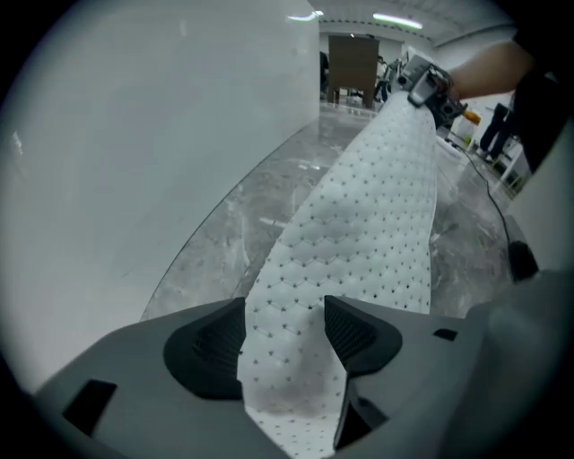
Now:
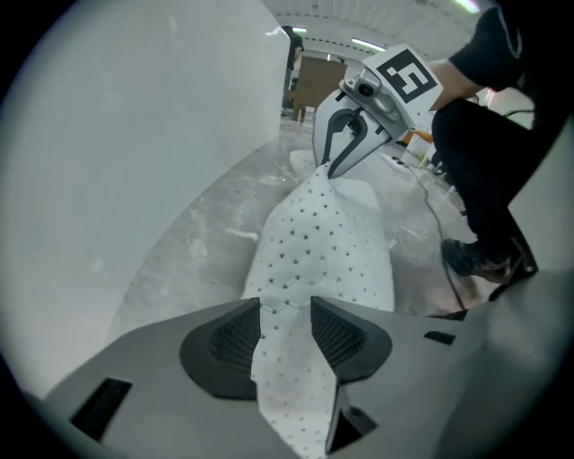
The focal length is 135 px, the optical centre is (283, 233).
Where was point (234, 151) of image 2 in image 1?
[275, 130]
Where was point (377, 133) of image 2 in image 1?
moved
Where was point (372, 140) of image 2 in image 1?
moved
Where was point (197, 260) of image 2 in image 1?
[238, 271]
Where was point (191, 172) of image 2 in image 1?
[225, 153]
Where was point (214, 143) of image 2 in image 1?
[252, 119]
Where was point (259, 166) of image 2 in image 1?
[306, 147]
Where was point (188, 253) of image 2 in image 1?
[225, 260]
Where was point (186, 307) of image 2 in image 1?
hidden
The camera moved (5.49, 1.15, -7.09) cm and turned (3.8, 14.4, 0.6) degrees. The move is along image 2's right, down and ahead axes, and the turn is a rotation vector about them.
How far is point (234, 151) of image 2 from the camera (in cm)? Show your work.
Match in image 1: (275, 130)
Lens distortion: too large to triangulate
Depth by eye ≈ 39.2 cm
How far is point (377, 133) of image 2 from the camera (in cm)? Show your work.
Match in image 1: it moved, so can't triangulate
Depth by eye ≈ 12.9 cm
